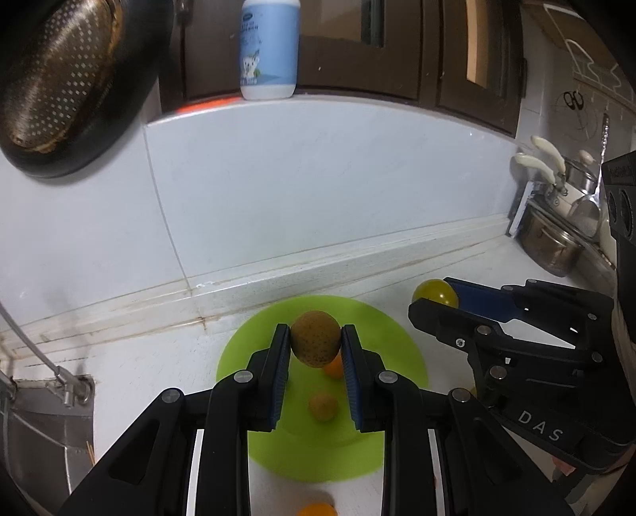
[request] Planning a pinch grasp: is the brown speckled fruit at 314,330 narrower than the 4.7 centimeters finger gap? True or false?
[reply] true
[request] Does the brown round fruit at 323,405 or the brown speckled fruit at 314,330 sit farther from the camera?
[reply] the brown round fruit
